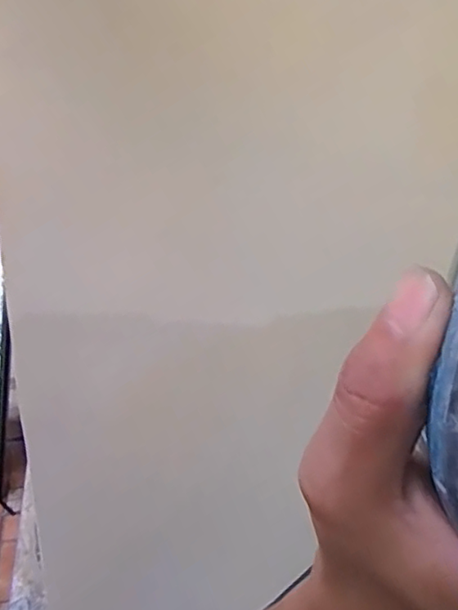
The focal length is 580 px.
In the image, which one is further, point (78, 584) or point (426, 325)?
point (78, 584)

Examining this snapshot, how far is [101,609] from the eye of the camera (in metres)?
1.22

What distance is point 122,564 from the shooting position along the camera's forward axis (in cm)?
122.5

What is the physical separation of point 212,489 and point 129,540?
206 millimetres

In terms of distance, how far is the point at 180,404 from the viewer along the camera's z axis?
1233 mm

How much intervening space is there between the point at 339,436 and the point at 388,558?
1.55 inches

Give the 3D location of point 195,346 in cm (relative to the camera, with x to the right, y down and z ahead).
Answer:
(-7.0, 8.8, 122.7)

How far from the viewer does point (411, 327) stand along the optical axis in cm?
14.0

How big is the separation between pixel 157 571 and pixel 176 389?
1.246 feet

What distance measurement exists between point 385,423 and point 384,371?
0.01 metres

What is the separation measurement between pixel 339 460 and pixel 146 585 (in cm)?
121.5

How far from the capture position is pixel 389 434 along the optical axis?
0.15 meters

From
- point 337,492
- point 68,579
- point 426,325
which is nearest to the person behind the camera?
point 426,325

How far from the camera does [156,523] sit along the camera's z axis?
123.0 cm

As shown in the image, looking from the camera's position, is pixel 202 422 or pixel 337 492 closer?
pixel 337 492

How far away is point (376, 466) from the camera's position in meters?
0.15

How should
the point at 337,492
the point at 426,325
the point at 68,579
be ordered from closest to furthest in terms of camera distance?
the point at 426,325 < the point at 337,492 < the point at 68,579

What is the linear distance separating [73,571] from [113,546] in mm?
97

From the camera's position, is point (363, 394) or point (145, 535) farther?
point (145, 535)

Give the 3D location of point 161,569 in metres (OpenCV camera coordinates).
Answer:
(-0.142, 0.553, 1.226)

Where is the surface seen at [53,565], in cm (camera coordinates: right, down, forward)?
(-36.7, 54.6, 121.7)

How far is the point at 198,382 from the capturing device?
1.23 meters

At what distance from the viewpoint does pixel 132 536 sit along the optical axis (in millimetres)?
1230
